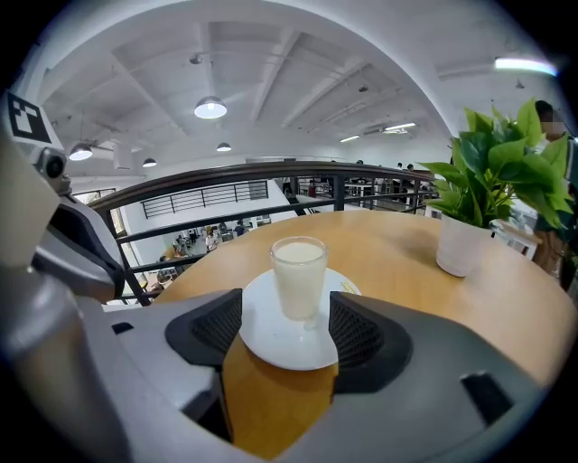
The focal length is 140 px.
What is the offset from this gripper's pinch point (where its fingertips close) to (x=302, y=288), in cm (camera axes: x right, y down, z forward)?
(2.1, 0.0, 0.8)

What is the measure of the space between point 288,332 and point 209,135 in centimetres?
627.2

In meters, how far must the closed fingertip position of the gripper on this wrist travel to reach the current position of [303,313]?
0.048

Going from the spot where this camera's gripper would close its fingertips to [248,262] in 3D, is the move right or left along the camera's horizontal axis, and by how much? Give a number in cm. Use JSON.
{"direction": "left", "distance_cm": 6.8}

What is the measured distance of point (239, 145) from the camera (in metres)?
4.773

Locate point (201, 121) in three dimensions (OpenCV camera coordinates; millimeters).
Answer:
(-2919, -3630, 3507)

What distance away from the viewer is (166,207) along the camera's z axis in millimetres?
4609

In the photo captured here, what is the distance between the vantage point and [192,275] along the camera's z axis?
0.721 ft

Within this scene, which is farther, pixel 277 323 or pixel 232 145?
pixel 232 145

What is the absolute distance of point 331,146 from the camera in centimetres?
574.1

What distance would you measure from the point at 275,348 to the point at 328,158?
274.81 inches

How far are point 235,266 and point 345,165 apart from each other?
799mm

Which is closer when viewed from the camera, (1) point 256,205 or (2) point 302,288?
(2) point 302,288

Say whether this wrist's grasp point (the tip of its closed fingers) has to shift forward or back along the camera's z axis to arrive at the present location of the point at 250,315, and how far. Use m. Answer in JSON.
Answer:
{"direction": "forward", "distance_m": 0.034}

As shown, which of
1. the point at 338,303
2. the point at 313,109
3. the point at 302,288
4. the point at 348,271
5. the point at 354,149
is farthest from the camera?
the point at 354,149

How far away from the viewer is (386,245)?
0.272m

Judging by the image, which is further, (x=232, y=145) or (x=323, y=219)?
(x=232, y=145)

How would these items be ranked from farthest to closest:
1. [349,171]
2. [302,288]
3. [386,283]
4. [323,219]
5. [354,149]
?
[354,149] > [349,171] > [323,219] > [386,283] > [302,288]

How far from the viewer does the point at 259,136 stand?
4.818 m

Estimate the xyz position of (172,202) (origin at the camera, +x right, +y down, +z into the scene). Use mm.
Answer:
(-4798, -1076, 4700)

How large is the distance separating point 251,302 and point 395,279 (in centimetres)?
21.5

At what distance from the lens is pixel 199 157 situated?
450.4 centimetres

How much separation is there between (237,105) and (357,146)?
520.1 cm

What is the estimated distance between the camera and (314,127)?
4.875 metres

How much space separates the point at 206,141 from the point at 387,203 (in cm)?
651.0

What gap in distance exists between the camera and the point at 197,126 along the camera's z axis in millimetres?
3645

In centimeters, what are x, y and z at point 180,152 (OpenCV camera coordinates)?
(-419.1, -295.2, 412.4)
